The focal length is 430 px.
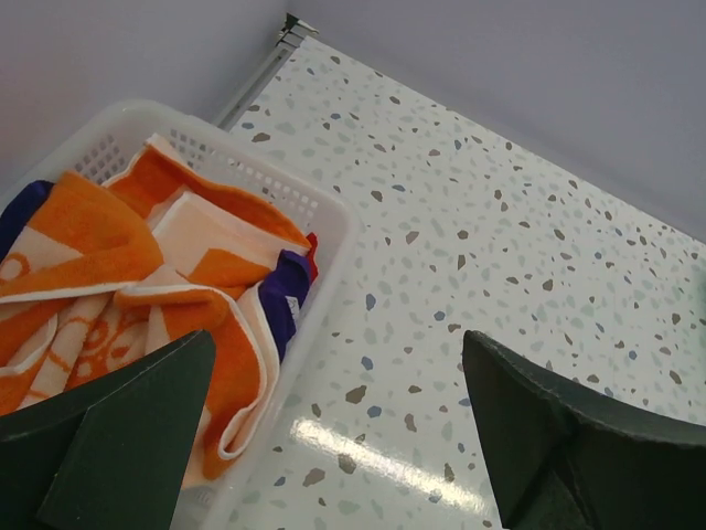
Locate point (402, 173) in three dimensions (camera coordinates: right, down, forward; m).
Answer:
(0.060, -0.135, 0.616)

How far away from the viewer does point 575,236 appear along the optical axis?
0.666m

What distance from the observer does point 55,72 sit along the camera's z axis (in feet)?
1.078

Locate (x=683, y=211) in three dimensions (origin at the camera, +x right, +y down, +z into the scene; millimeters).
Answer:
(584, -103, 767)

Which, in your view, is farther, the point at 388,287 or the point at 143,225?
the point at 388,287

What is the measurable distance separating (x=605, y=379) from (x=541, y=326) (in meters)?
0.107

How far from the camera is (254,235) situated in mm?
416

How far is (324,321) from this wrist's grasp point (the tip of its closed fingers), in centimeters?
33.1

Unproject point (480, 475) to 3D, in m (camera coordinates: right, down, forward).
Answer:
(0.126, 0.217, 0.448)

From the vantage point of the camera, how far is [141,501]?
0.098m

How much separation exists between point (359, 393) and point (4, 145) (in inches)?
14.52

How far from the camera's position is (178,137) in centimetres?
42.0

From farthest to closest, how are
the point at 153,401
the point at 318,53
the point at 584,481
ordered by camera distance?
the point at 318,53 > the point at 153,401 > the point at 584,481

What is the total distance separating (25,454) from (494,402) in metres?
0.101

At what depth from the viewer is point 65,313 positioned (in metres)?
0.301

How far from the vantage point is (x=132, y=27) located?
1.269ft

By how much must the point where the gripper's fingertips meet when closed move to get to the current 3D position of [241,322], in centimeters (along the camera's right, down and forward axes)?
(-7.8, 1.5, 16.2)

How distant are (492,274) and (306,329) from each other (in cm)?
32.0

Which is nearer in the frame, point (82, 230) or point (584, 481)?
point (584, 481)

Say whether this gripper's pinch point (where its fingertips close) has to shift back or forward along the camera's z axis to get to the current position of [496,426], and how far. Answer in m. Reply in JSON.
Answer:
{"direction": "back", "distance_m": 0.035}

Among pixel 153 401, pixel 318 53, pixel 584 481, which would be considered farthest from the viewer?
pixel 318 53

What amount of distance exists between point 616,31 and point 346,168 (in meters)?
0.420

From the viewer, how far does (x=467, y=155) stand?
26.71 inches

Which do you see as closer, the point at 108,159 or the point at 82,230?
the point at 82,230

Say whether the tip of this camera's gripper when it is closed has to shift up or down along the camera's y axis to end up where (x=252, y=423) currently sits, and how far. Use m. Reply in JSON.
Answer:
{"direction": "down", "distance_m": 0.083}

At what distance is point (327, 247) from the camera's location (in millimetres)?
431

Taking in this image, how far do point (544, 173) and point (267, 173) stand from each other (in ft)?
1.638
